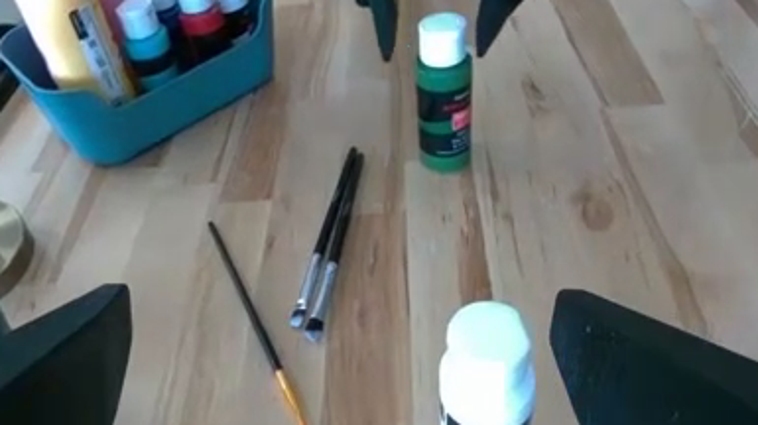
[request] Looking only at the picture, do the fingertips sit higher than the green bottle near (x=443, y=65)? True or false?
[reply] false
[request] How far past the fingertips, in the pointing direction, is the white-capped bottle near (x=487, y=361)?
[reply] about 82 millimeters
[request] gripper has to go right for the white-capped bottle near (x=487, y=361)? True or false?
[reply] true
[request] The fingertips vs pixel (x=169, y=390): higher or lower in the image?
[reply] higher
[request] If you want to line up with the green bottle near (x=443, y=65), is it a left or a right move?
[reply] right
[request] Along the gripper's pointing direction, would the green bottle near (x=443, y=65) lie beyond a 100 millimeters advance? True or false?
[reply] true
